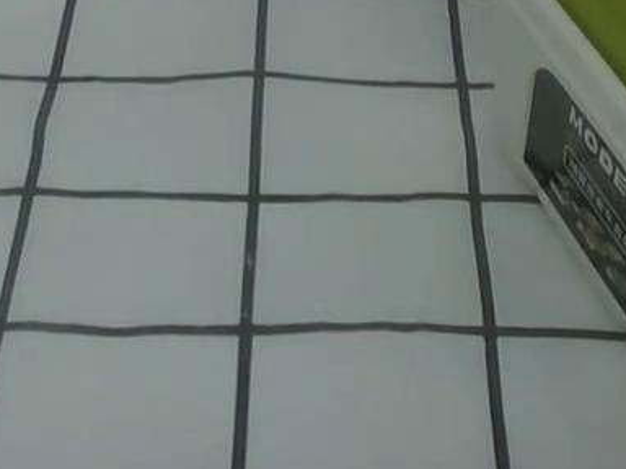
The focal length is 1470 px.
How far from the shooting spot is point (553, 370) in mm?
284

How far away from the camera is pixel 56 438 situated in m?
0.268

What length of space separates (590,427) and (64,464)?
0.318 feet

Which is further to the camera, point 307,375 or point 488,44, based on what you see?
point 488,44

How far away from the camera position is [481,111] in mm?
340

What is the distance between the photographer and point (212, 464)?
26.5 cm

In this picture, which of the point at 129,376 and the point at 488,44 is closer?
the point at 129,376

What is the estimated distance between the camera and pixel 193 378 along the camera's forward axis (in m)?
0.279

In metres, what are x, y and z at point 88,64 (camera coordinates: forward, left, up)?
(0.348, 0.053, 0.040)

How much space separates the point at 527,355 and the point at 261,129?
8.6 centimetres

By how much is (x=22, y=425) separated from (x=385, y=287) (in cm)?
7.7

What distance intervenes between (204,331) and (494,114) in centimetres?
9.4

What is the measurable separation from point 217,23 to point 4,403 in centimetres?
12.6

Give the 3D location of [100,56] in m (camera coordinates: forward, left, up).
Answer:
(0.350, 0.051, 0.042)

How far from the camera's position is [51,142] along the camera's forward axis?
0.327m

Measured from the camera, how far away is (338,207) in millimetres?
315

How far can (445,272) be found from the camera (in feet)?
0.989

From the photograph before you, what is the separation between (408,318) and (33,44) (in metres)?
0.122

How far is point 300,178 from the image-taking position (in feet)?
1.055

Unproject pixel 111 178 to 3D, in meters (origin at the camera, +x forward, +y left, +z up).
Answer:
(0.320, 0.044, 0.012)
